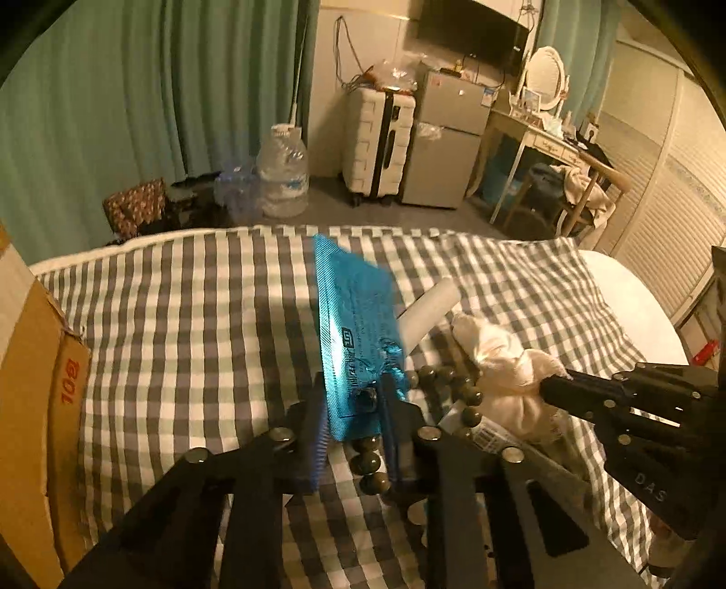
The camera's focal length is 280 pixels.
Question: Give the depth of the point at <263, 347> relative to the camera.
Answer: 15.7 cm

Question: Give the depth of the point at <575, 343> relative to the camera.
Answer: 18.2 cm

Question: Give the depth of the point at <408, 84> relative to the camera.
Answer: 96.4 cm

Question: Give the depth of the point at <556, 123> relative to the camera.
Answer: 107.5 cm

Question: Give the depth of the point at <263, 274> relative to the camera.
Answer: 18.6 cm

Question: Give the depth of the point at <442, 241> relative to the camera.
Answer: 22.9 cm

